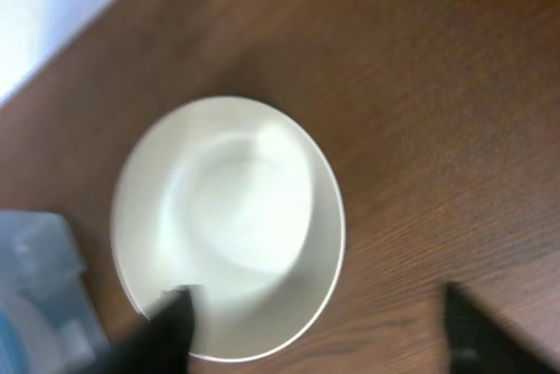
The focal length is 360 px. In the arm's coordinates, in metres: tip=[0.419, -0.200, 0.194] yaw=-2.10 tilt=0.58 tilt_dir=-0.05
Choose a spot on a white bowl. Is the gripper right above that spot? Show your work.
White bowl: at (229, 218)
Where the gripper would land: (384, 235)
Offset right in the picture ≈ -0.138 m
Offset up in the picture ≈ 0.011 m
Picture right, in the arm's axes = (cos(yaw), sin(yaw)) = (cos(-2.10), sin(-2.10)) = (-0.505, -0.863)
Picture up, in the arm's axes = (-sin(yaw), cos(yaw)) = (0.863, -0.505)
Move = offset right × picture right + offset up × picture up = -0.138 × (-0.505, -0.863) + 0.011 × (0.863, -0.505) = (0.079, 0.114) m
New position = tip + move = (0.419, -0.200) + (0.079, 0.114) = (0.498, -0.086) m
Distance to move = √(0.079² + 0.114²) = 0.139 m
Lined up (within 0.02 m)? 0.139 ≥ 0.02, so no
